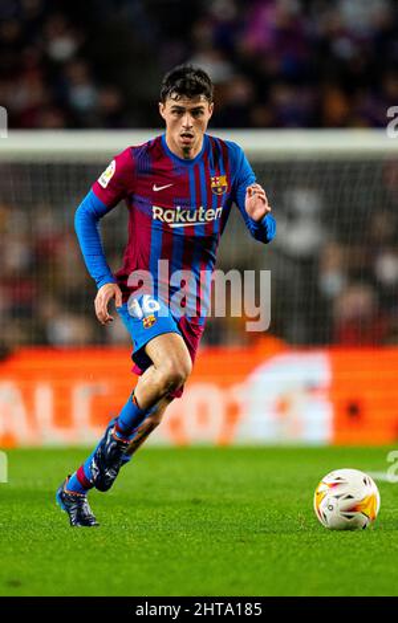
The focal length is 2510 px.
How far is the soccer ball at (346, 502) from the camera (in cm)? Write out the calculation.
Edge pixels: (312, 500), (380, 499)
Real size: about 32.3 cm
Size in the image = sqrt((380 - 312)^2 + (500 - 499)^2) = 68 px
Depth = focal length * real size / size in the image = 2510 * 32.3 / 68 = 1192.2 cm
